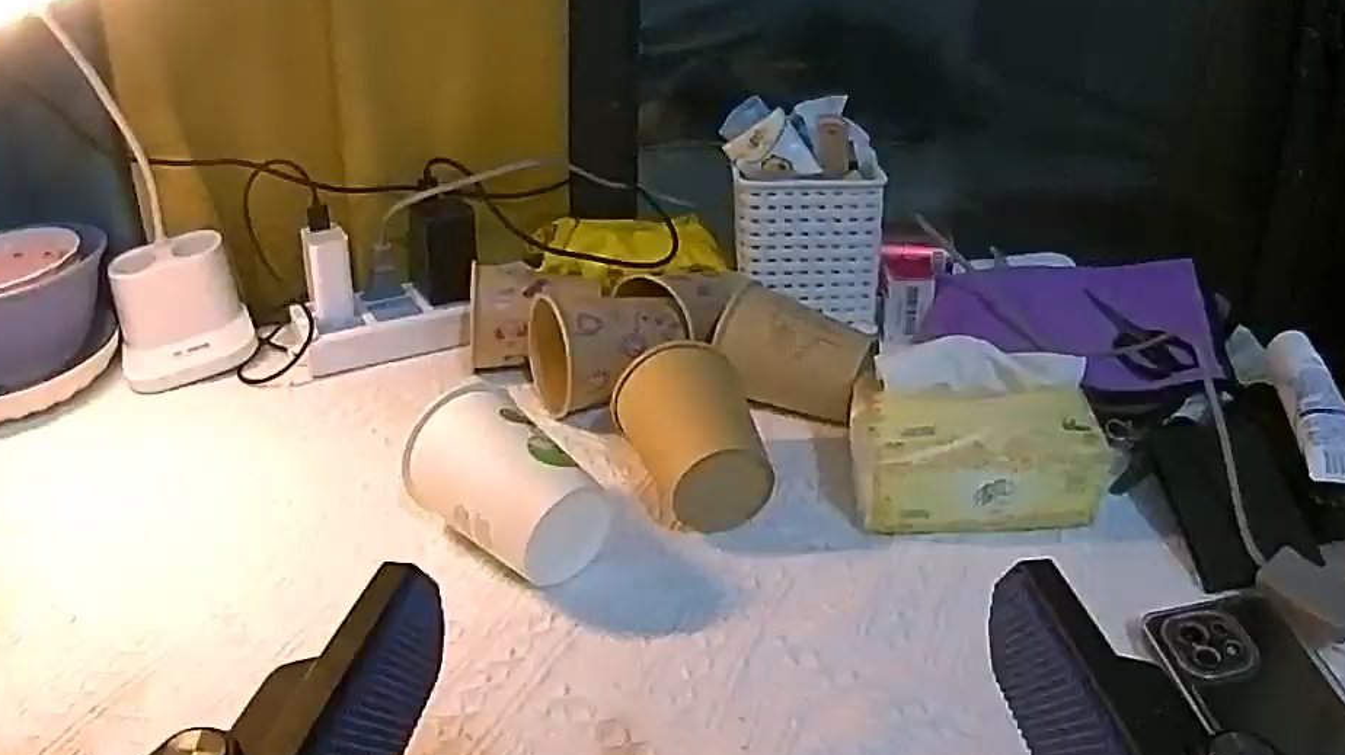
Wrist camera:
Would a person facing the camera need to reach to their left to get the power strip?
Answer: No.
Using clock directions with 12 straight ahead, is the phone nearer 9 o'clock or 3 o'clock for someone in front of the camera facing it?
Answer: 9 o'clock.
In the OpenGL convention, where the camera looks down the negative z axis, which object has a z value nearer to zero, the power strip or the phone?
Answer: The phone.
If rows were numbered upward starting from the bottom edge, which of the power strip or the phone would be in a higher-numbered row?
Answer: The power strip.
